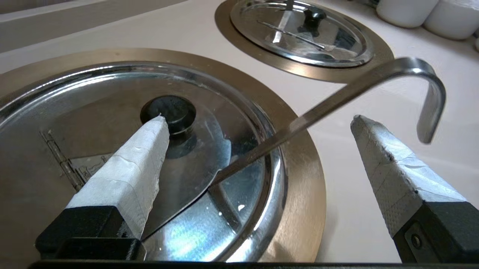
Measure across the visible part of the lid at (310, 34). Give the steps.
Actual size: about 24.5 cm
Edge pixels: (230, 14), (373, 50)
Apparent size = sqrt((373 - 230)^2 + (50 - 14)^2) = 147 px
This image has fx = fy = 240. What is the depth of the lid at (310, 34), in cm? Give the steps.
Depth = focal length * actual size / apparent size = 240 * 24.5 / 147 = 40.0 cm
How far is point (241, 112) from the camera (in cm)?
24.7
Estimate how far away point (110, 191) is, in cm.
7.8
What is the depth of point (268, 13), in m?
0.449
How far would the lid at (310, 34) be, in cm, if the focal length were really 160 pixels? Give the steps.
Depth = focal length * actual size / apparent size = 160 * 24.5 / 147 = 26.7 cm
